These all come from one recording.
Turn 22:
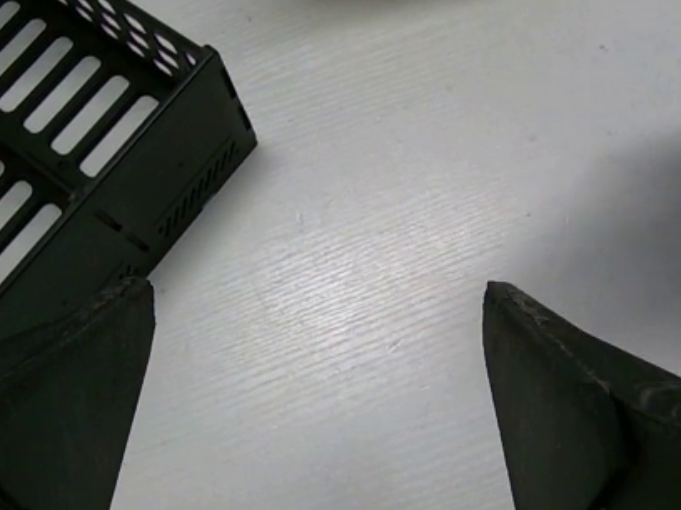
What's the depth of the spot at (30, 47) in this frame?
about 38.8 cm
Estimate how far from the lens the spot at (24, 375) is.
about 9.1 cm
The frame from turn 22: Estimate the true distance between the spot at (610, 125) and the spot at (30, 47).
about 34.0 cm
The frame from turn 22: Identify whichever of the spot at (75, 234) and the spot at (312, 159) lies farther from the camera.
the spot at (312, 159)
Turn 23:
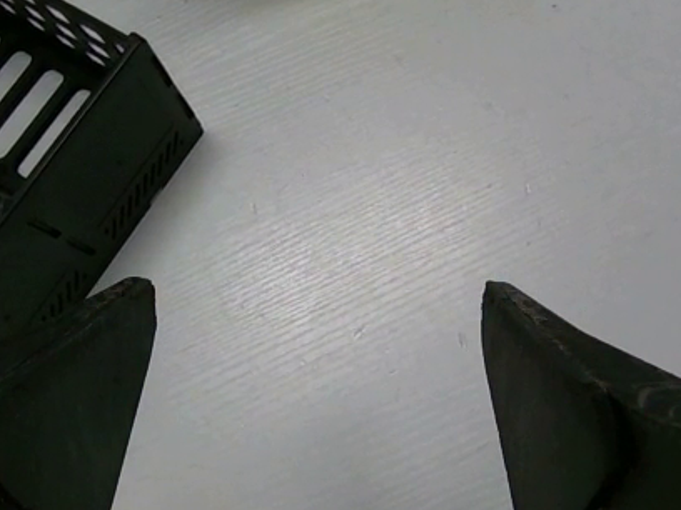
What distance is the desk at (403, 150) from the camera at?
about 33.8 cm
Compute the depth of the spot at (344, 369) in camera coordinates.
about 31.7 cm
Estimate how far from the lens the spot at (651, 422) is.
about 7.0 cm
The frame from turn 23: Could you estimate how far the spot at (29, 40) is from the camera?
about 36.1 cm
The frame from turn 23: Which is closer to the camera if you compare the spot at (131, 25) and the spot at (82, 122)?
the spot at (82, 122)
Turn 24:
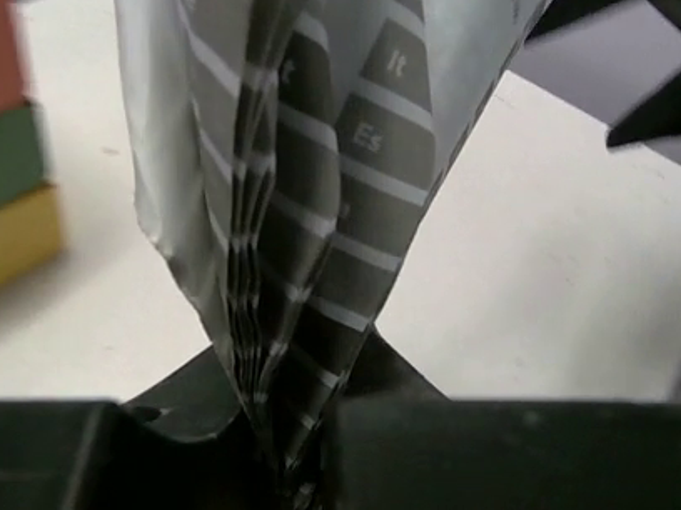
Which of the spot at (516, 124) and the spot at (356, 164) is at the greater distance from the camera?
the spot at (516, 124)
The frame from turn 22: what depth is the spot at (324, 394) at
about 32.8 cm
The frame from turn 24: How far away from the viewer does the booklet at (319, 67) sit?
about 7.0 cm
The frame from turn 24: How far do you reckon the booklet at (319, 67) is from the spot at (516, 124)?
about 64.3 cm
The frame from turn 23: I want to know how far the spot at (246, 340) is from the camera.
about 32.3 cm
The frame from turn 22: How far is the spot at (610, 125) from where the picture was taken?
about 35.2 cm
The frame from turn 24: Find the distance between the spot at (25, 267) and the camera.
about 46.9 cm
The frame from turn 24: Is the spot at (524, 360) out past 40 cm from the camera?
yes
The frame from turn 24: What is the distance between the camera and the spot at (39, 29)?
about 63.3 cm
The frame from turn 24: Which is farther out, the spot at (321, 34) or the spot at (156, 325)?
the spot at (156, 325)
